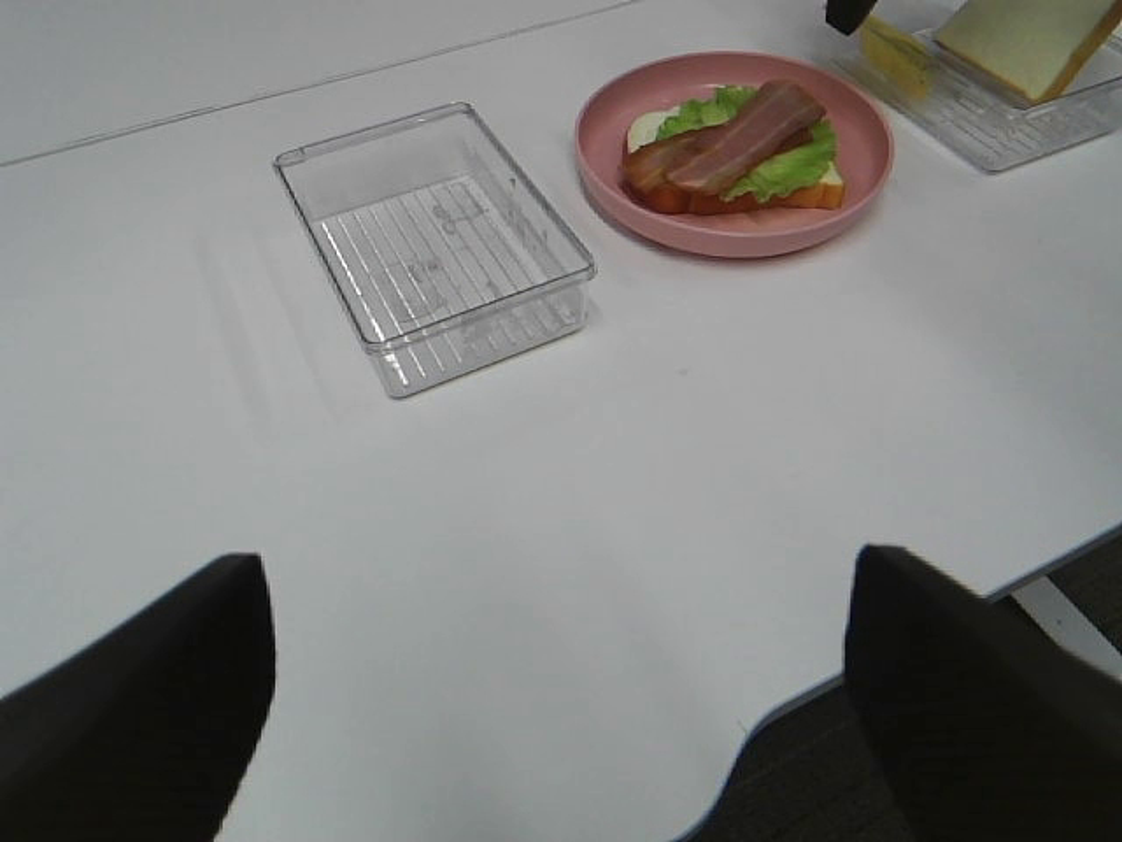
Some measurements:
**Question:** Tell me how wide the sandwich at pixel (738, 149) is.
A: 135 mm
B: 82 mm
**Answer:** A

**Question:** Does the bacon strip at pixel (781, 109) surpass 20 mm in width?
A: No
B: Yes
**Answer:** B

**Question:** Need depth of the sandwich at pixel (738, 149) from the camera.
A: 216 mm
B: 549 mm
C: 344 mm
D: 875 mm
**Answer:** B

